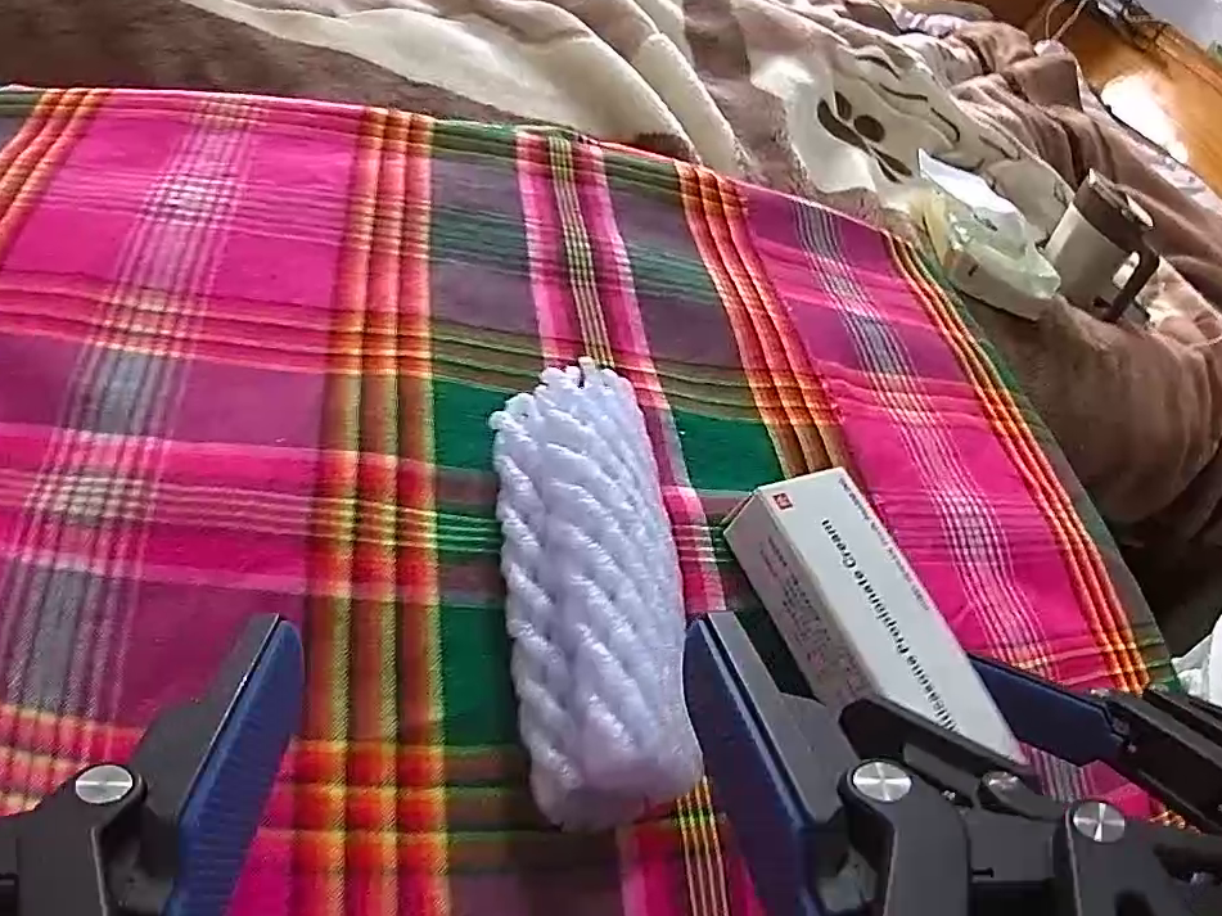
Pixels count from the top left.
[request] Would someone who claims the plaid cloth located at (26, 393) lies right of the image centre be mistaken? Answer in JSON.
[reply] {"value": "yes"}
[request] Which side of the plaid cloth located at (26, 393) do I nudge, right or left, so it ends up closer to the middle of the image? Answer in JSON.
[reply] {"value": "left"}
